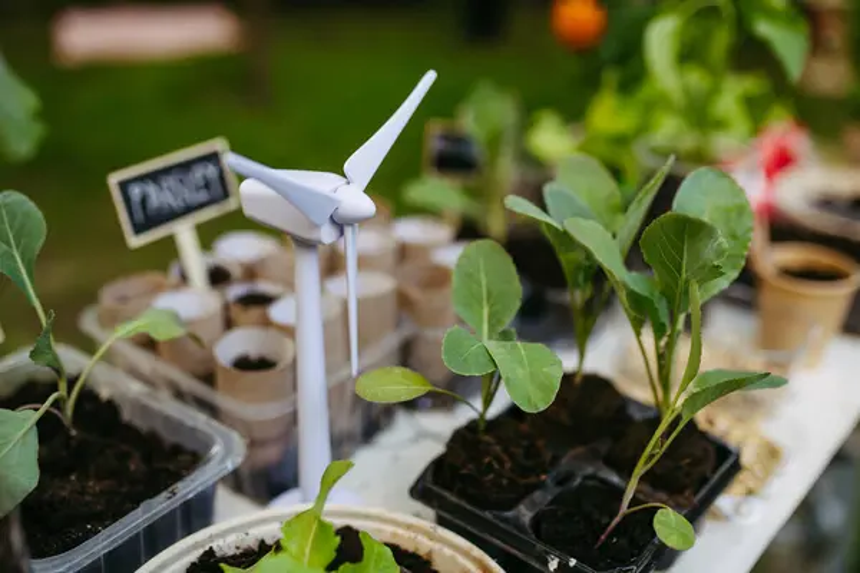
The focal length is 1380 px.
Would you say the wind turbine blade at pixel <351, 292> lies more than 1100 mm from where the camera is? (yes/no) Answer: No.
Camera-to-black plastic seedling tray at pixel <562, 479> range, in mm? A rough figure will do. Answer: 587 mm.
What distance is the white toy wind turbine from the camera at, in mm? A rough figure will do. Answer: 527 mm.
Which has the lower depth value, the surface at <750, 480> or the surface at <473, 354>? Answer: The surface at <473, 354>.
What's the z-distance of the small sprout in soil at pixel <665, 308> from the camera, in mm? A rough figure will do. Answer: 581 mm.
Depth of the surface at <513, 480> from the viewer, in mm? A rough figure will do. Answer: 569 mm.
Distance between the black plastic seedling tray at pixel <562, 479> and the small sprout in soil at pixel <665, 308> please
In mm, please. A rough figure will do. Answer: 85 mm.
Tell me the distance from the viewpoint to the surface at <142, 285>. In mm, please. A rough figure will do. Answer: 698 mm.
